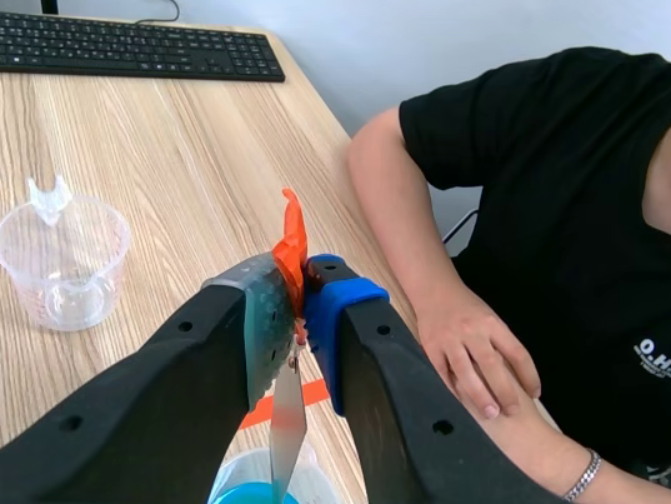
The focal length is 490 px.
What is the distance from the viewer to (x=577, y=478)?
405 mm

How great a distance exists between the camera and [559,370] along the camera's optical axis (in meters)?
0.582

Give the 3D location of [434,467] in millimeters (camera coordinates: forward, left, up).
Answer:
(59, -12, -26)

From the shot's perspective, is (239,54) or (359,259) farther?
(239,54)

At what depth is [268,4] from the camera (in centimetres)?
84.0

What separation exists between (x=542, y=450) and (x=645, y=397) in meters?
0.178

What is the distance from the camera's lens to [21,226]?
1.271 feet

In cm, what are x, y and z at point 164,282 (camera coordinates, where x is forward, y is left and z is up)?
(48.0, 16.7, -2.9)

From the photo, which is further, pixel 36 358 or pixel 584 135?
pixel 584 135

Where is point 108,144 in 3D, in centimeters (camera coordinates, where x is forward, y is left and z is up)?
(57.8, 26.6, 12.6)

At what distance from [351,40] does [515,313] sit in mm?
538

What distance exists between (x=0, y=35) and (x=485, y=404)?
716 mm

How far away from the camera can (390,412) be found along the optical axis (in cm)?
7.0

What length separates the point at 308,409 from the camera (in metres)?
0.434

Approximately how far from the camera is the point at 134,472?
2.66 inches

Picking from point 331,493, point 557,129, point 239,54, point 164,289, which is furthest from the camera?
point 239,54

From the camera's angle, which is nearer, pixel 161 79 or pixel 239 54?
pixel 161 79

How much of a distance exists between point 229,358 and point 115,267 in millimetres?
319

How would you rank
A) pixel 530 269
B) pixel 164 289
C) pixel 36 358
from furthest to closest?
1. pixel 530 269
2. pixel 164 289
3. pixel 36 358

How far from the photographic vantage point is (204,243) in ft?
1.721

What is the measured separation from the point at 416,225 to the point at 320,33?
469 millimetres

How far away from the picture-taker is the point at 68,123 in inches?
22.87

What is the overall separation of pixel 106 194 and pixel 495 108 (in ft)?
1.444
